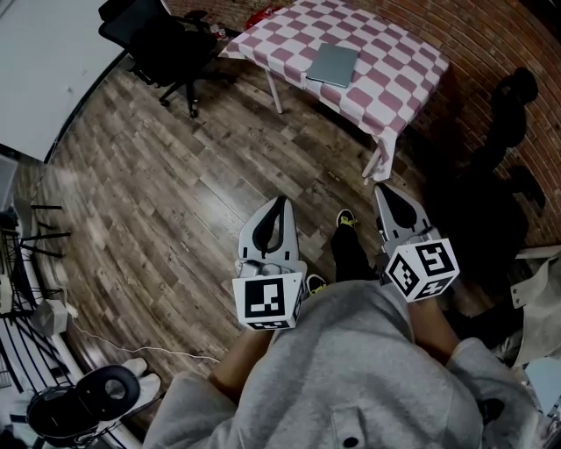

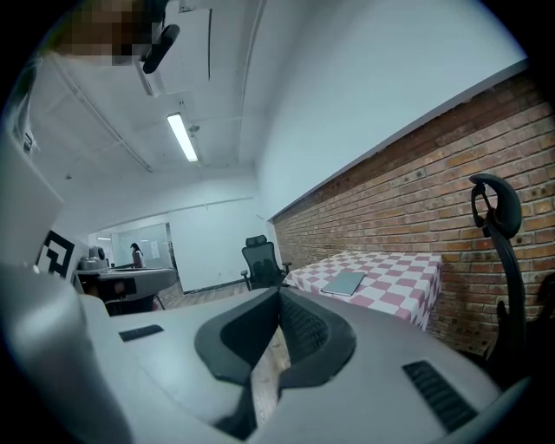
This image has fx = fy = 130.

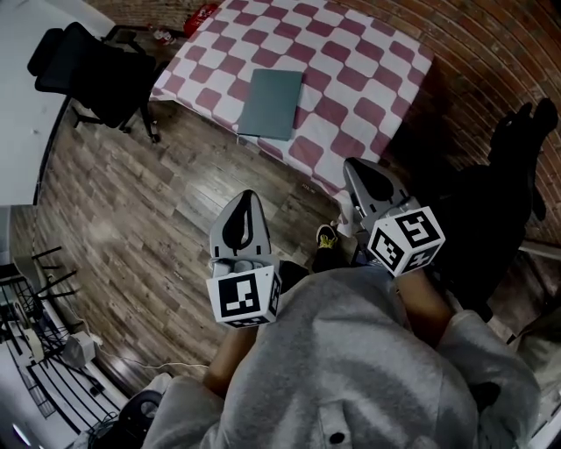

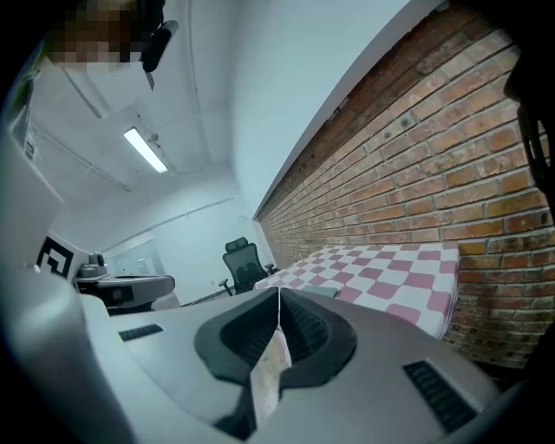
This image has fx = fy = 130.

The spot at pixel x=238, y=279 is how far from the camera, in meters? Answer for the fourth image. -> 1.67 m.
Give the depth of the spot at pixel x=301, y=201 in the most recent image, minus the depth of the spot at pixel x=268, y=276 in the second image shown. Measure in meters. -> -0.75 m.
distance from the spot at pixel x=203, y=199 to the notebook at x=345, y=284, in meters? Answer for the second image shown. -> 3.53 m.
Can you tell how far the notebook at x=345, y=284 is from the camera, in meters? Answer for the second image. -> 0.55 m.
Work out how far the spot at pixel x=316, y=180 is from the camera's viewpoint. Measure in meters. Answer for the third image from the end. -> 1.21 m.
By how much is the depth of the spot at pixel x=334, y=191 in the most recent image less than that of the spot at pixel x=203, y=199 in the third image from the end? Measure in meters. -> 2.36 m.
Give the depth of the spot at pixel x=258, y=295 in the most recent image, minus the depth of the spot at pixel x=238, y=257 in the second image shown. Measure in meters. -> -3.05 m.
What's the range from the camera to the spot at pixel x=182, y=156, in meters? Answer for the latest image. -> 2.39 m.
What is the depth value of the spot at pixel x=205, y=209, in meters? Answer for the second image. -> 3.08 m.
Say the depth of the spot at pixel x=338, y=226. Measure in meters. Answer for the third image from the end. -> 1.23 m.
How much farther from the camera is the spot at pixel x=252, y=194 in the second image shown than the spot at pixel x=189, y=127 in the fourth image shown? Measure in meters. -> 1.72 m.
